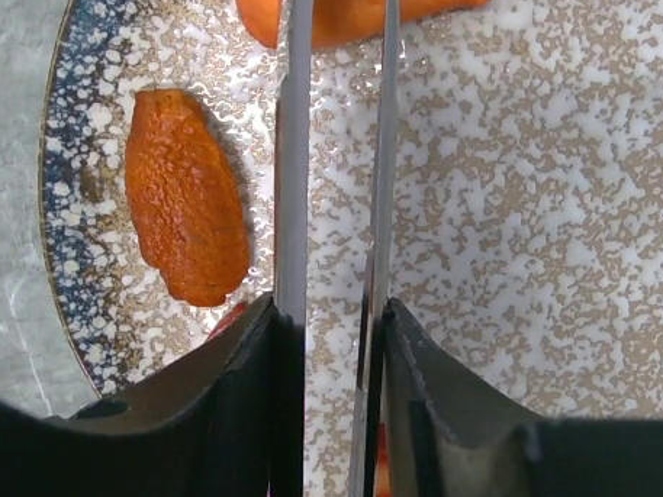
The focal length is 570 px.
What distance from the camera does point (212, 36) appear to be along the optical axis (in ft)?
0.563

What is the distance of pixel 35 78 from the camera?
18.6cm

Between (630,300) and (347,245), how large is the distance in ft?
0.319

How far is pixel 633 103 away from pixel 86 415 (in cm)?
17.2

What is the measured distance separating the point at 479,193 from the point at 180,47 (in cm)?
10.3

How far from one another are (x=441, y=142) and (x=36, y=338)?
15.8cm

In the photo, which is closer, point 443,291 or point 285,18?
point 285,18

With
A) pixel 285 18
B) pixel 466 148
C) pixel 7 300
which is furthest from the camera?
pixel 7 300

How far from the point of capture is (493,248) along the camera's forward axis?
184mm

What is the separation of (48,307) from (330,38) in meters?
0.136

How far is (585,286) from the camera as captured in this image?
186 mm

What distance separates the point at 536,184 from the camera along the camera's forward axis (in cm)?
17.8

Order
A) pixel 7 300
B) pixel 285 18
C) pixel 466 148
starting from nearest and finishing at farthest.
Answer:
pixel 285 18, pixel 466 148, pixel 7 300

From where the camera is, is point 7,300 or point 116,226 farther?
point 7,300

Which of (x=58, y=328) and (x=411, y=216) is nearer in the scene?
(x=411, y=216)

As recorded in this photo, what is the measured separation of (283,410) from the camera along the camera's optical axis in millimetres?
124

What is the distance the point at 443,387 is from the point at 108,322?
13.3 centimetres

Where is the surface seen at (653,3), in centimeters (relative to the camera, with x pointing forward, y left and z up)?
(16.4, -9.7, 7.4)

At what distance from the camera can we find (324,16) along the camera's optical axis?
153 millimetres

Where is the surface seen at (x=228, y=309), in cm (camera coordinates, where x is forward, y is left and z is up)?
(19.1, 3.4, -2.0)

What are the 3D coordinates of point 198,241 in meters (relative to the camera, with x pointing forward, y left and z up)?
(0.172, 0.040, 0.002)

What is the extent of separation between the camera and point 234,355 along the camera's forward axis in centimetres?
10.1

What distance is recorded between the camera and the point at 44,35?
18.3cm
